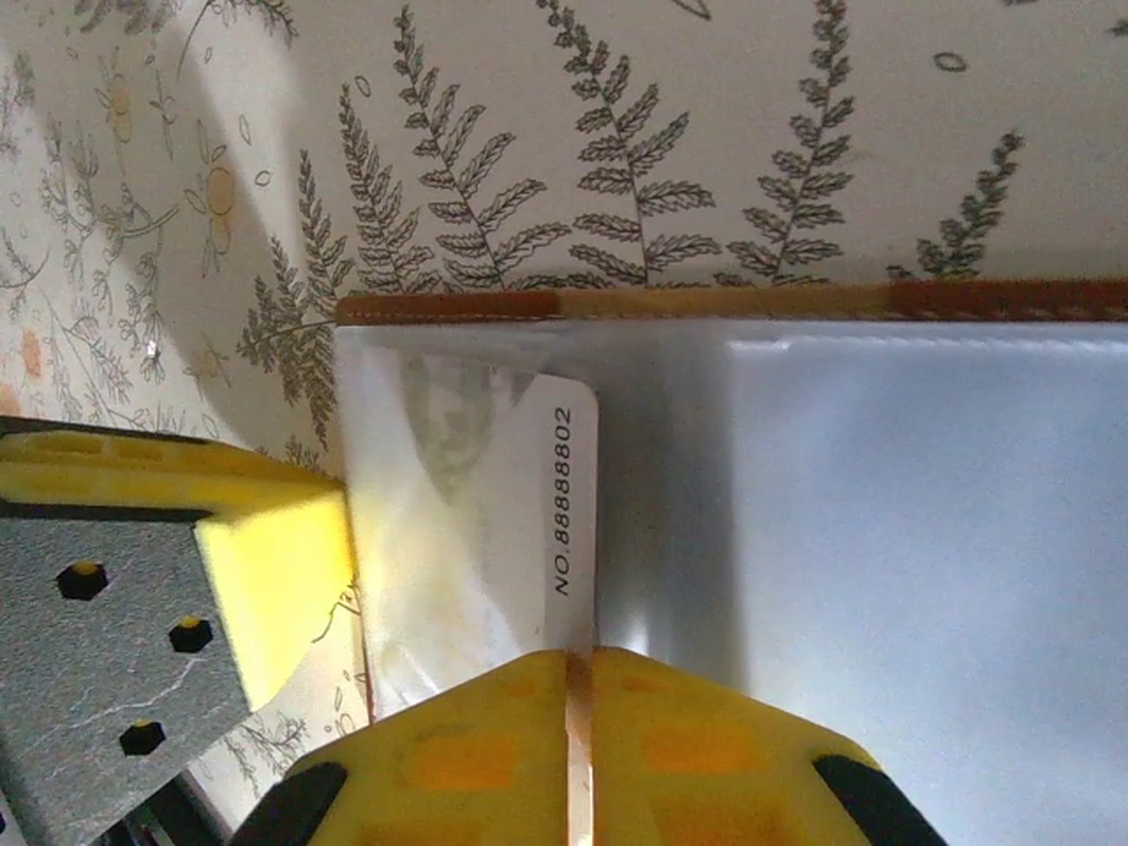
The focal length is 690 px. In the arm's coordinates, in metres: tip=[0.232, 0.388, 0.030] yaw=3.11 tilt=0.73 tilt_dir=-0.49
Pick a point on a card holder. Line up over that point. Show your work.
Card holder: at (846, 529)
Spot straight below the gripper: (636, 645)
Gap right in the image: about 0.030 m
Gap up in the image: about 0.023 m
Image right, in the arm's axes = (cos(yaw), sin(yaw)) = (cos(3.11), sin(3.11)) = (-1.000, 0.032)
Image up, in the arm's axes = (-sin(yaw), cos(yaw)) = (-0.032, -1.000)
Move = gap right * image right + gap up * image up = 0.030 * (-1.000, 0.032) + 0.023 * (-0.032, -1.000) = (-0.031, -0.022) m
Target = tip + move = (0.232, 0.388) + (-0.031, -0.022) = (0.201, 0.366) m
Length of the move = sqrt((-0.031)^2 + (-0.022)^2) = 0.038 m
Already lined up (within 0.02 m)? 0.038 >= 0.02, so no
